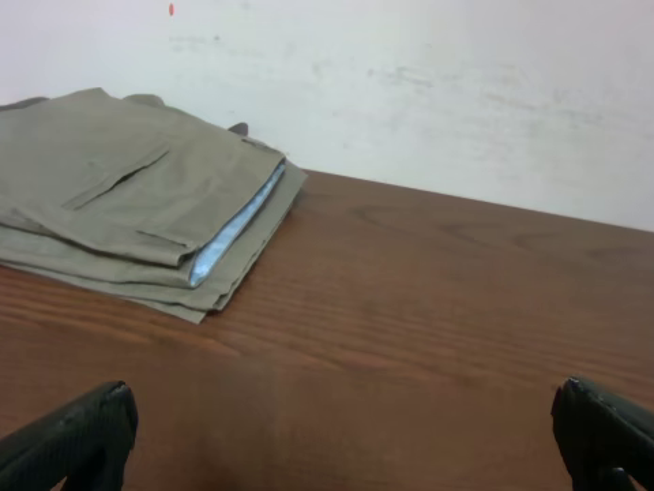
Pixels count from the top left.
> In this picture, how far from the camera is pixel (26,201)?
14.4 in
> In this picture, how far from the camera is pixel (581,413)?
3.3 in
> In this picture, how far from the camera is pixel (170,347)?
12.3 in
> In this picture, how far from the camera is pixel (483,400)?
12.5 in
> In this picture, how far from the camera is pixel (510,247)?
20.5 in
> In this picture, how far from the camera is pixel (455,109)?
21.7 in
